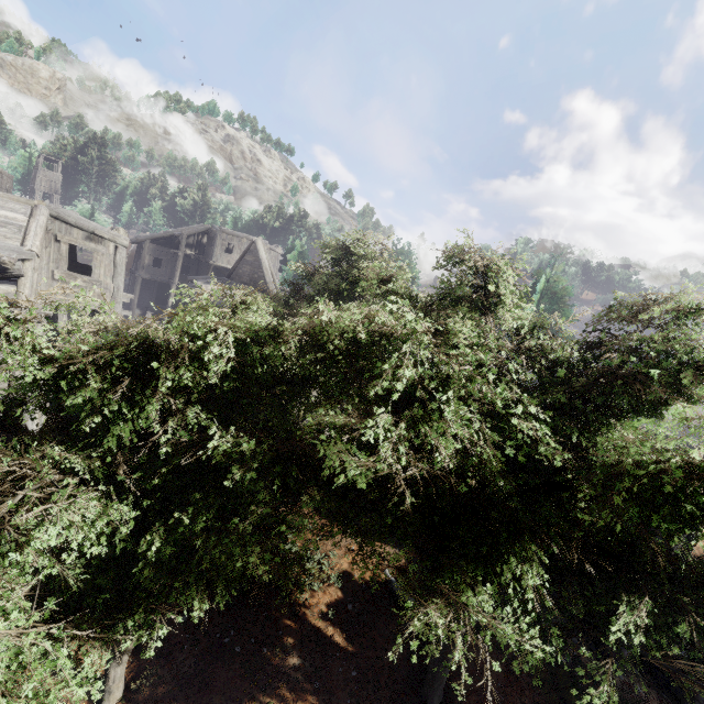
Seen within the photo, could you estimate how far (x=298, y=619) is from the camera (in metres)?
8.03

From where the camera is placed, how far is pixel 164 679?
6.74 metres

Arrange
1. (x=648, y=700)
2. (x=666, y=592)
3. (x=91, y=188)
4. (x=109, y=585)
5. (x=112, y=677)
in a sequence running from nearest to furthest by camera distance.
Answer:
(x=109, y=585) → (x=666, y=592) → (x=112, y=677) → (x=648, y=700) → (x=91, y=188)

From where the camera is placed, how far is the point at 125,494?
4355 mm

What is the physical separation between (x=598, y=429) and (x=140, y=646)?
31.8 ft

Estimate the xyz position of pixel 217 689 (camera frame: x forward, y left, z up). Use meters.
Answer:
(6.57, 2.52, -6.29)

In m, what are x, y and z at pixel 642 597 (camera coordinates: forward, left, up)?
(4.49, -3.71, -3.13)

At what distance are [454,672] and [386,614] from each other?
177cm

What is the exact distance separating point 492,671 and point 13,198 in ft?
65.9

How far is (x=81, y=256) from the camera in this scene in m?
51.3

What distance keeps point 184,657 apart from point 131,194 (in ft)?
303

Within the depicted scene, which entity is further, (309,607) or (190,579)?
(309,607)

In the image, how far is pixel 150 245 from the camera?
31.9 m

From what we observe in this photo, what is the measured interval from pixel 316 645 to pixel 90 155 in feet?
289

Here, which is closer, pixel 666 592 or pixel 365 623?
pixel 666 592

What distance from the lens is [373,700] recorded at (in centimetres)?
675

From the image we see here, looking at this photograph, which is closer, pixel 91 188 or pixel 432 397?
pixel 432 397

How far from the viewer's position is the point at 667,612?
461cm

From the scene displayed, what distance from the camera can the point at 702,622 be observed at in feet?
13.6

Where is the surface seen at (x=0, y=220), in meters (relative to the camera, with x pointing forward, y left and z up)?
(10.05, 10.04, 3.75)

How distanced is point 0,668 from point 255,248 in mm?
21484

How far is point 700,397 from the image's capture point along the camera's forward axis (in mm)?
3498

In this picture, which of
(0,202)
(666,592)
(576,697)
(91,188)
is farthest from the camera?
(91,188)
